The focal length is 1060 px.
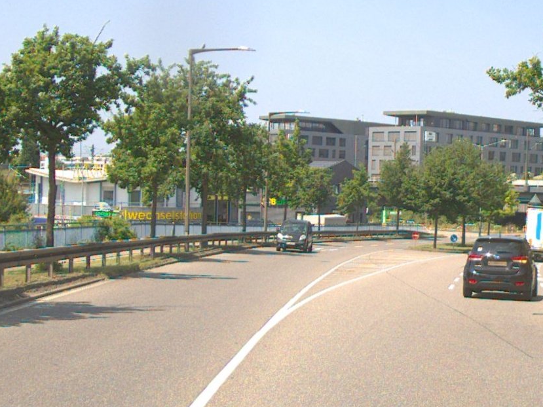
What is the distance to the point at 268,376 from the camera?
435 inches

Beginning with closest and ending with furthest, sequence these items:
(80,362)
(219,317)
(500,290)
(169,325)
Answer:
(80,362), (169,325), (219,317), (500,290)

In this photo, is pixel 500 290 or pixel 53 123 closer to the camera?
pixel 500 290

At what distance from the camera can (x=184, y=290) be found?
80.7 feet

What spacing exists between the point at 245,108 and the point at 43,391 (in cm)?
4518

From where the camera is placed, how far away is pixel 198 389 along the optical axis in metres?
10.2

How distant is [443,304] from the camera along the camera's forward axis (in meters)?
23.4

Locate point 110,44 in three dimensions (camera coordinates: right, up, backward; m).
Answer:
(-4.31, 4.08, -29.07)

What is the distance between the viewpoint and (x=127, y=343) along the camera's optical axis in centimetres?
1404

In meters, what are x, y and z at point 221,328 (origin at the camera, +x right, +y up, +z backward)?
(-0.76, -1.80, -16.04)

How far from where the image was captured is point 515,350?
14.2 meters

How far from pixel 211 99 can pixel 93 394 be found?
43208 millimetres

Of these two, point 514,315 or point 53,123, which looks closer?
point 514,315

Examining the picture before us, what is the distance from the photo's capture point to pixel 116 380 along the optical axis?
10630mm

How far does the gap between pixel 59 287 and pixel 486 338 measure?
34.4 feet

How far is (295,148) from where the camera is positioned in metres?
78.5

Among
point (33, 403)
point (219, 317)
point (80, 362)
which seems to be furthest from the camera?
point (219, 317)

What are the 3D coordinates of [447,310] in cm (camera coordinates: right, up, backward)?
(358, -208, -2129)

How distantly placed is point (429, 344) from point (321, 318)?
3857 millimetres

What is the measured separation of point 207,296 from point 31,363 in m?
10.9

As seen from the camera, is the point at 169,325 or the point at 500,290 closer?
the point at 169,325

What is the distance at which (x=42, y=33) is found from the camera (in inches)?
1121

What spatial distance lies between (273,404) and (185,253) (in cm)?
3458
